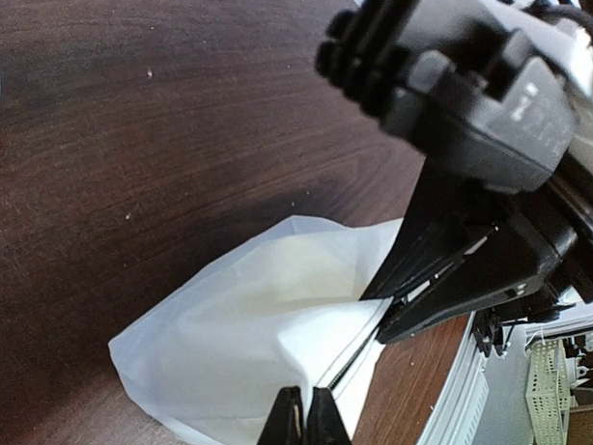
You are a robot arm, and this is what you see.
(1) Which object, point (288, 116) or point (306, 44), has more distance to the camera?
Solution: Point (306, 44) is further away.
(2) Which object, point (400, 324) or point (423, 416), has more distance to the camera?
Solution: Point (423, 416) is further away.
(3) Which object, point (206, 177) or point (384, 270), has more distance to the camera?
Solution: Point (206, 177) is further away.
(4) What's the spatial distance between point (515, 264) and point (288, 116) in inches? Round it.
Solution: The distance is about 10 inches.
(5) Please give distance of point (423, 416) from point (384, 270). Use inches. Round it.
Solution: I'd say 10 inches.
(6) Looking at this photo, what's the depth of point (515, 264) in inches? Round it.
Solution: It's 3 inches away.
